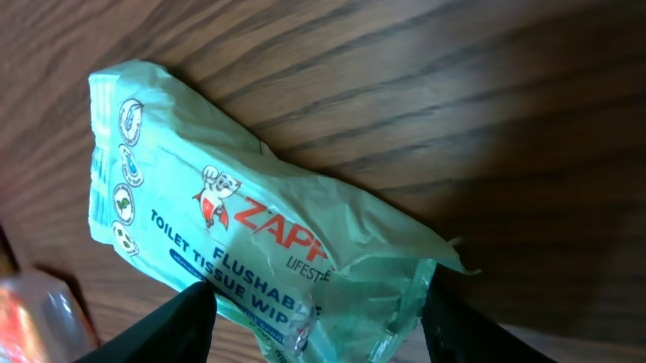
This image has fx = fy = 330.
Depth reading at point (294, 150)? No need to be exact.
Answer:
10 cm
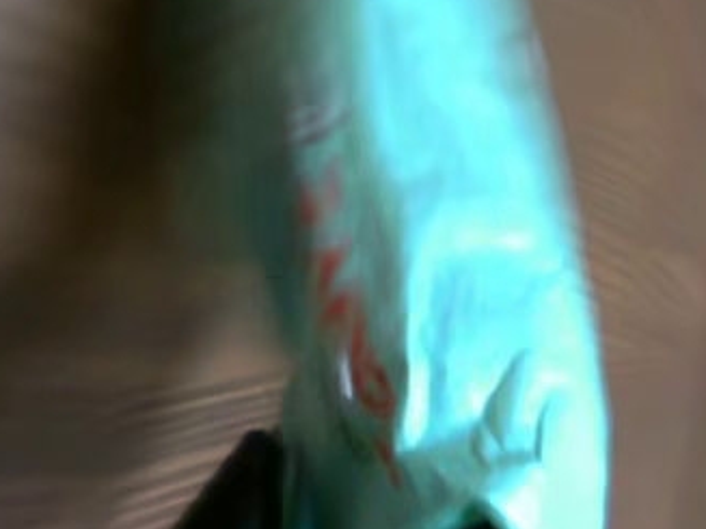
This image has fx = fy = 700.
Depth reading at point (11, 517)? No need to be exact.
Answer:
13 cm
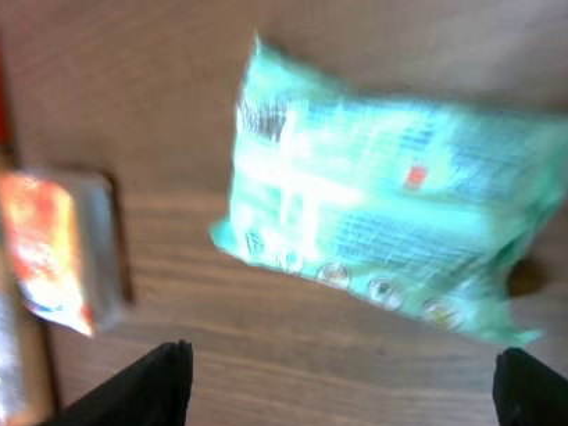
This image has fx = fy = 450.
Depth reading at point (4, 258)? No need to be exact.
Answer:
27 cm
